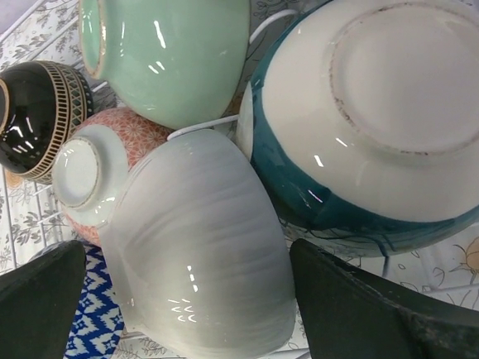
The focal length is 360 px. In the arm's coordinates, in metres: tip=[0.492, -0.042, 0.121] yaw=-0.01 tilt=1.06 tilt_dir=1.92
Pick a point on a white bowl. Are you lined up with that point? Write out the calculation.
White bowl: pixel (193, 240)
Going straight down, the gripper lands at: (186, 246)
Gap right in the picture ≈ 0.010 m
Gap up in the picture ≈ 0.003 m
Picture right, in the arm's axes = (cos(yaw), sin(yaw)) = (cos(-0.01), sin(-0.01)) = (1.000, -0.010)
Picture up, in the arm's axes = (-sin(yaw), cos(yaw)) = (0.010, 1.000)
Move = gap right × picture right + gap up × picture up = 0.010 × (1.000, -0.010) + 0.003 × (0.010, 1.000) = (0.010, 0.003) m
Goal = tip + move = (0.492, -0.042) + (0.010, 0.003) = (0.502, -0.039) m
Distance to move = √(0.010² + 0.003²) = 0.010 m
Lined up (within 0.02 m)? 0.010 < 0.02, so yes
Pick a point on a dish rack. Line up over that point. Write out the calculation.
Dish rack: pixel (298, 355)
Going straight down, the gripper lands at: (186, 246)
Gap right in the picture ≈ 0.012 m
Gap up in the picture ≈ -0.076 m
Picture right, in the arm's axes = (cos(yaw), sin(yaw)) = (cos(-0.01), sin(-0.01)) = (1.000, -0.010)
Picture up, in the arm's axes = (-sin(yaw), cos(yaw)) = (0.010, 1.000)
Move = gap right × picture right + gap up × picture up = 0.012 × (1.000, -0.010) + (-0.076) × (0.010, 1.000) = (0.011, -0.076) m
Goal = tip + move = (0.492, -0.042) + (0.011, -0.076) = (0.503, -0.118) m
Distance to move = √(0.011² + (-0.076)²) = 0.077 m
Lined up before the move (within 0.02 m)? 0.077 ≥ 0.02, so no
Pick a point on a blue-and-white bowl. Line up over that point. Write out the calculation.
Blue-and-white bowl: pixel (383, 132)
Going straight down, the gripper lands at: (186, 246)
Gap right in the picture ≈ 0.075 m
Gap up in the picture ≈ 0.038 m
Picture right, in the arm's axes = (cos(yaw), sin(yaw)) = (cos(-0.01), sin(-0.01)) = (1.000, -0.010)
Picture up, in the arm's axes = (-sin(yaw), cos(yaw)) = (0.010, 1.000)
Move = gap right × picture right + gap up × picture up = 0.075 × (1.000, -0.010) + 0.038 × (0.010, 1.000) = (0.075, 0.037) m
Goal = tip + move = (0.492, -0.042) + (0.075, 0.037) = (0.567, -0.005) m
Distance to move = √(0.075² + 0.037²) = 0.084 m
Lined up before the move (within 0.02 m)? 0.084 ≥ 0.02, so no
